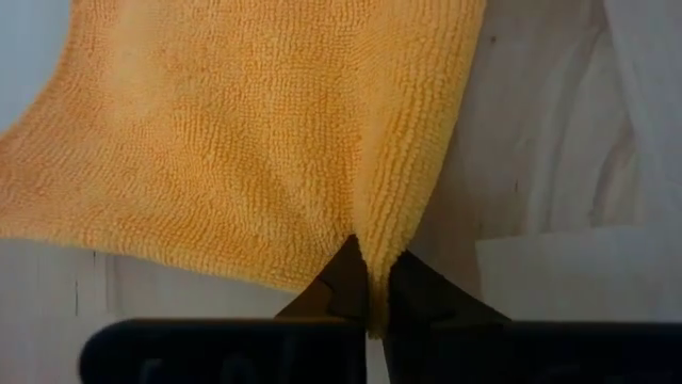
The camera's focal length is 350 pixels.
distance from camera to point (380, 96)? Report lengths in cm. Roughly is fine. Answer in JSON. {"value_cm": 10}
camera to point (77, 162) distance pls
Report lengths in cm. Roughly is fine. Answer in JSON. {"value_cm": 13}
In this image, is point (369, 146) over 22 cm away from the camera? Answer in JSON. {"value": false}
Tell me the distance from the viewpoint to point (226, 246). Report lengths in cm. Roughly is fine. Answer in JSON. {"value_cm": 11}
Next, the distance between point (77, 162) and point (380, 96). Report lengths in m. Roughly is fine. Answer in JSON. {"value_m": 0.12}
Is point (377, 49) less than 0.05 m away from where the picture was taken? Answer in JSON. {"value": false}
